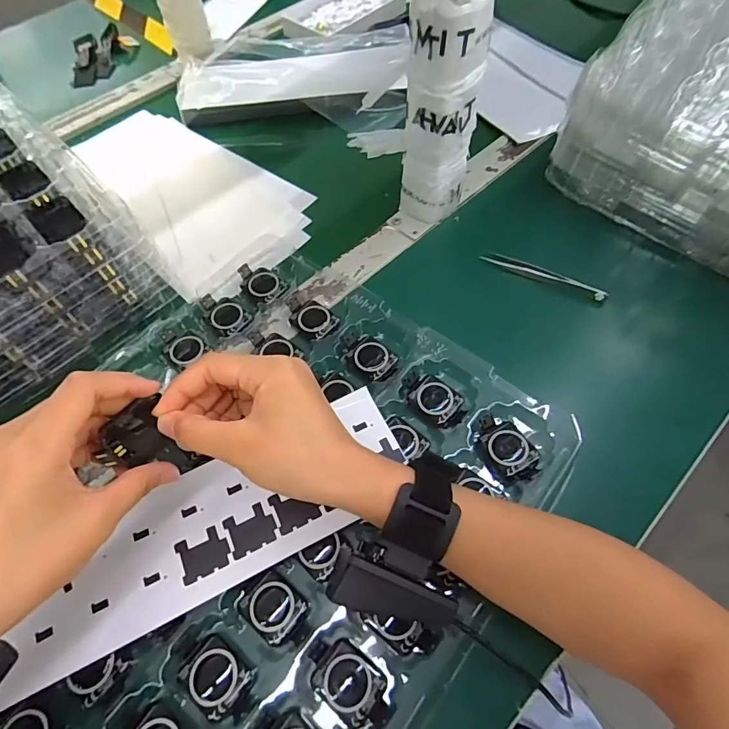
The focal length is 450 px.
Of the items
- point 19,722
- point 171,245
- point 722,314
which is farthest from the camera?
point 171,245

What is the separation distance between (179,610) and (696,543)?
1193 mm

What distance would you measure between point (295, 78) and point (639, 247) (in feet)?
1.465

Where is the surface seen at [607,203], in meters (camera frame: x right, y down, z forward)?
(0.239, -0.158, 0.445)

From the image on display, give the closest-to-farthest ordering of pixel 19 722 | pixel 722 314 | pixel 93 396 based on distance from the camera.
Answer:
pixel 93 396
pixel 19 722
pixel 722 314

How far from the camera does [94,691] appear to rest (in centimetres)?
27.1

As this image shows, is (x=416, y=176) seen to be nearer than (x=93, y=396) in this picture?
No

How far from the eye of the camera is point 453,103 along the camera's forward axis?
0.357 m

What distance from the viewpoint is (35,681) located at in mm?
268

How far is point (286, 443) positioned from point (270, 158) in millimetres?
498

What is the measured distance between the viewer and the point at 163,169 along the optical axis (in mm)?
534

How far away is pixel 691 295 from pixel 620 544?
0.275 metres

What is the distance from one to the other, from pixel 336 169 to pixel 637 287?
15.24 inches

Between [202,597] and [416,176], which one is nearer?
[202,597]

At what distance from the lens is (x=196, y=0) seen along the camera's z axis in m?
0.584

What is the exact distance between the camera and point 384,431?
0.335 metres

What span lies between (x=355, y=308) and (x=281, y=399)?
172 millimetres

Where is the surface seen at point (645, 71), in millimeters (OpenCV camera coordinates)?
(242, -252, 390)

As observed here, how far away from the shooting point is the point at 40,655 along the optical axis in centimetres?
27.3

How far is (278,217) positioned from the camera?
49.1 cm

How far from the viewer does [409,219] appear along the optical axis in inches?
18.46

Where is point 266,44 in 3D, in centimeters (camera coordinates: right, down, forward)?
(-12.8, -41.8, 59.3)

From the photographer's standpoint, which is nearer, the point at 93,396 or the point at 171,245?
the point at 93,396
